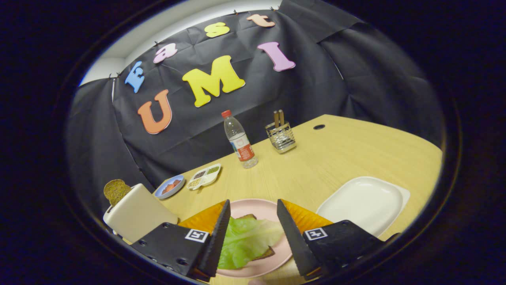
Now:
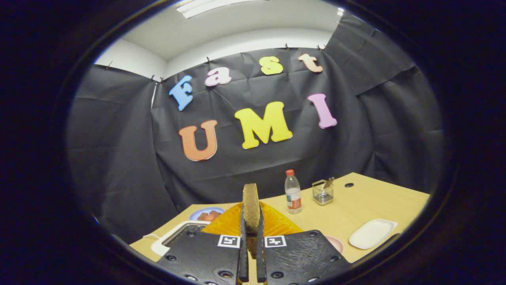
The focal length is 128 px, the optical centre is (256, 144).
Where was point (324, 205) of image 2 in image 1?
[285, 152]
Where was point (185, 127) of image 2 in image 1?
[142, 105]
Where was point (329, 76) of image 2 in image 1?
[282, 29]
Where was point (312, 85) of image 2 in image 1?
[263, 37]
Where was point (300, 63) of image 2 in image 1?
[249, 22]
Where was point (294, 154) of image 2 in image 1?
[250, 101]
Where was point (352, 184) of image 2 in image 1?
[323, 126]
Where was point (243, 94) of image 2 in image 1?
[189, 59]
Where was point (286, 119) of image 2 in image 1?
[236, 69]
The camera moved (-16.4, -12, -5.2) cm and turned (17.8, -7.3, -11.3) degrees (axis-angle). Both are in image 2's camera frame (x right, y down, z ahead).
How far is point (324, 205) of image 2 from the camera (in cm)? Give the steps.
In image 1: (285, 152)
Lens distortion: too large to triangulate
Depth by eye: about 44.9 cm
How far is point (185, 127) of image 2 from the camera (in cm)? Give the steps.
In image 1: (142, 105)
Lens distortion: too large to triangulate
Depth by eye: about 86.9 cm
